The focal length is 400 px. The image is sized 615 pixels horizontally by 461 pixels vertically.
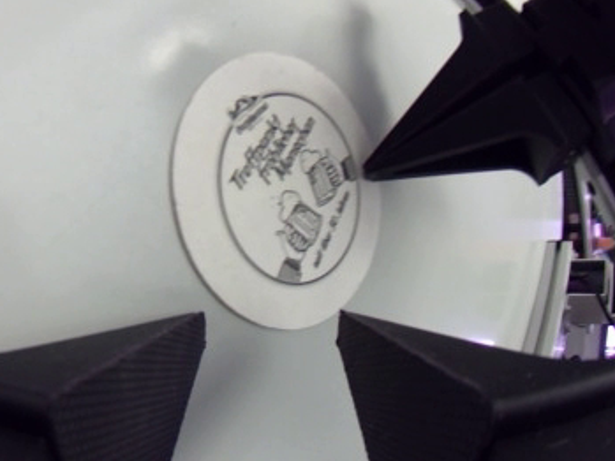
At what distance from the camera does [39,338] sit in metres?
0.081

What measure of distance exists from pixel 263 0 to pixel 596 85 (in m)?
0.134

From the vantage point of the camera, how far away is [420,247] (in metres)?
0.212

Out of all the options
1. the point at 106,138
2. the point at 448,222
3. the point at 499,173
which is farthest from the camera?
the point at 499,173

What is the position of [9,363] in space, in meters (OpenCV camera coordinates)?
(-0.053, 0.025, 0.055)

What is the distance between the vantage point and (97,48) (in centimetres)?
9.2

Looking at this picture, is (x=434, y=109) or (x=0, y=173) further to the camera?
(x=434, y=109)

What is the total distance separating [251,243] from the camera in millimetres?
130

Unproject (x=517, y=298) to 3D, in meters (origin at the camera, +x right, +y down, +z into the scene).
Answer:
(0.218, 0.071, 0.371)

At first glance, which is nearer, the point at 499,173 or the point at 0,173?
the point at 0,173

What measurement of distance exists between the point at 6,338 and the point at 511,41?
197 millimetres

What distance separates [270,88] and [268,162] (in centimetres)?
2.8

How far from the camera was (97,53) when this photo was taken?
92mm

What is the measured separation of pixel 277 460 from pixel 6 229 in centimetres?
12.4

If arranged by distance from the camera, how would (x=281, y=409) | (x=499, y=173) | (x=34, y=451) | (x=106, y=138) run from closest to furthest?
(x=34, y=451)
(x=106, y=138)
(x=281, y=409)
(x=499, y=173)

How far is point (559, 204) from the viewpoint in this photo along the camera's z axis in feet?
2.051

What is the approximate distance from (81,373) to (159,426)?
0.144 feet

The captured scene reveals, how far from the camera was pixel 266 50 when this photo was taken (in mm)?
137

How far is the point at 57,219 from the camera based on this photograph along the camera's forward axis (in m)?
0.086

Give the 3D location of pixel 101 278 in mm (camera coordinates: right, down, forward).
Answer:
(-53, 13, 94)

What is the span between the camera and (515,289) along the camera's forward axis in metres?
0.362

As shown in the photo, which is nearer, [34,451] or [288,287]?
[34,451]

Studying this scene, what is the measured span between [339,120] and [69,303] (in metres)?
0.125
